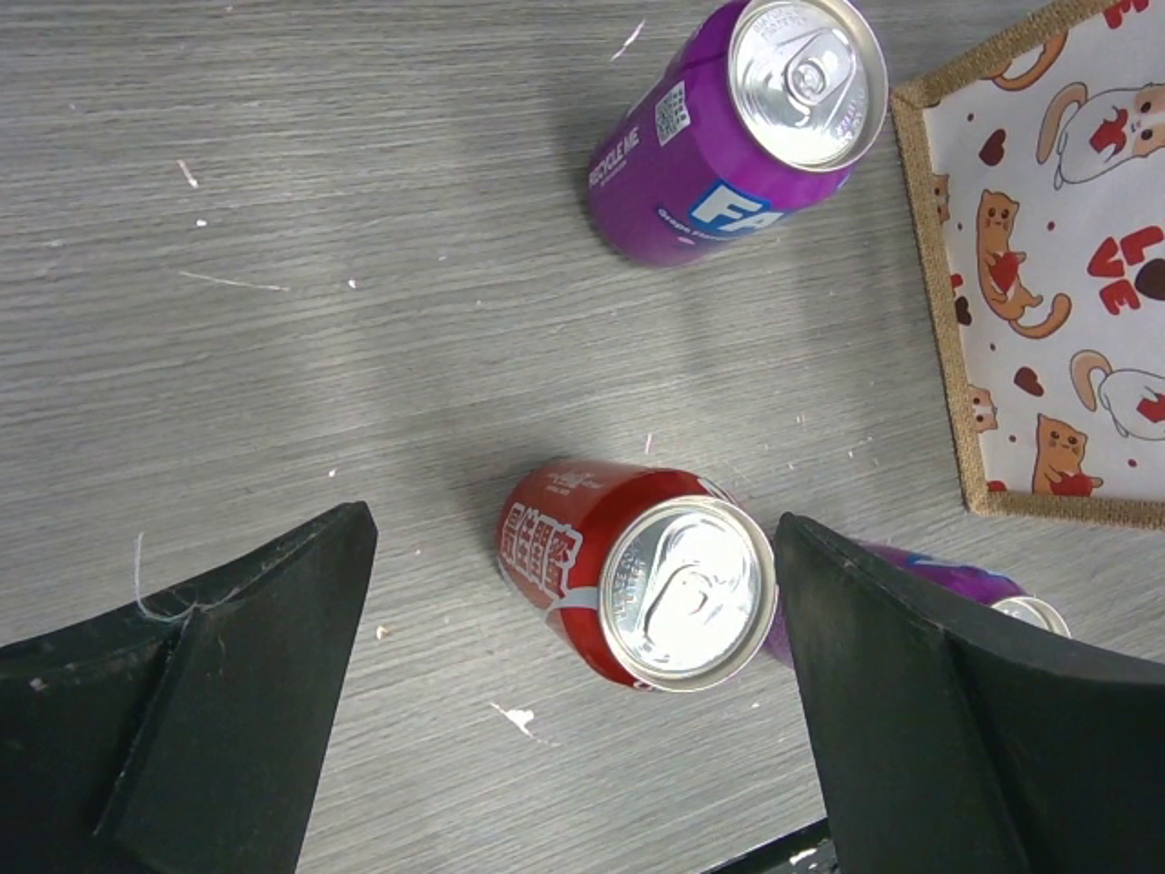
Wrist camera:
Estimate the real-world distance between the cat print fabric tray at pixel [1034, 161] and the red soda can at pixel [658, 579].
Close to 24.5 cm.
